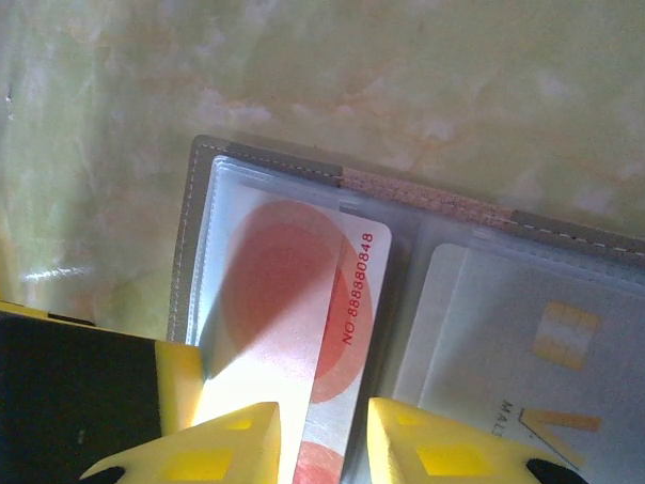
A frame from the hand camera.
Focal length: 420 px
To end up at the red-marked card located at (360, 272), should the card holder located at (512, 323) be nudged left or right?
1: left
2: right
1: left
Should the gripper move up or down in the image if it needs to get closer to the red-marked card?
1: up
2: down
1: up
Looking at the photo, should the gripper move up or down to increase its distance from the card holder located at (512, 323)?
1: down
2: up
1: down
